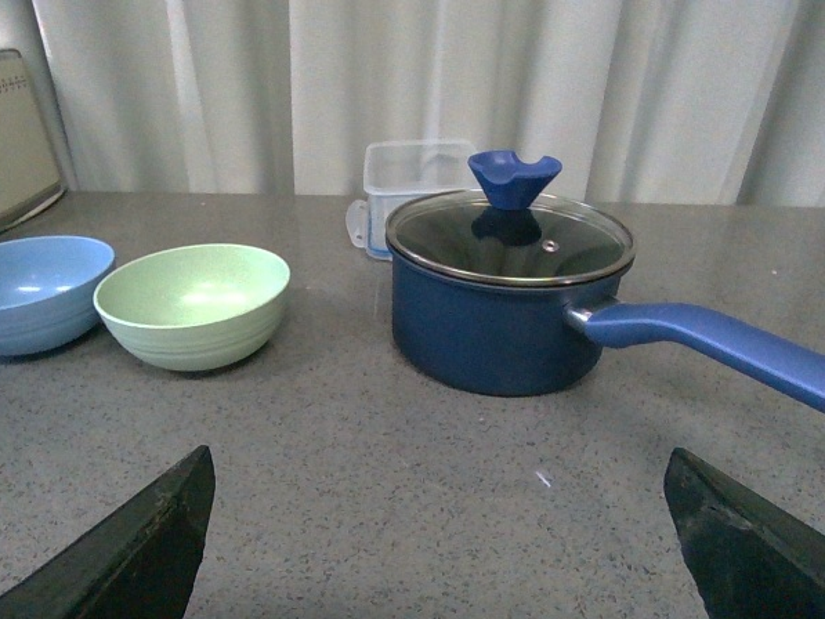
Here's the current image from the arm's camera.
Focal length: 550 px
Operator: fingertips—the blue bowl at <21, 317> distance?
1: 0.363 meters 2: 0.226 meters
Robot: 1
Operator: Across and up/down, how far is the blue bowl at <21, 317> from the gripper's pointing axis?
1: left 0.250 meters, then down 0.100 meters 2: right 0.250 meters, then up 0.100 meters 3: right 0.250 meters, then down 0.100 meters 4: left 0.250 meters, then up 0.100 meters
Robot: 1
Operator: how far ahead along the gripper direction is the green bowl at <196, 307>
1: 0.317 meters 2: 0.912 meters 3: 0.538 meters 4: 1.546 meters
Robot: 1
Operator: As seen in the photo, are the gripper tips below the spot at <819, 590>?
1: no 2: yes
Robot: 1
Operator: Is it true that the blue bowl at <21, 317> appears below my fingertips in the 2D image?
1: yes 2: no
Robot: 2
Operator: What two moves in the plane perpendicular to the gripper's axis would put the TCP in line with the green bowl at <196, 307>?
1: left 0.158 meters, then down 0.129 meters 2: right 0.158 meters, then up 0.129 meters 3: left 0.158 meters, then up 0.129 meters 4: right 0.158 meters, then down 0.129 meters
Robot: 1
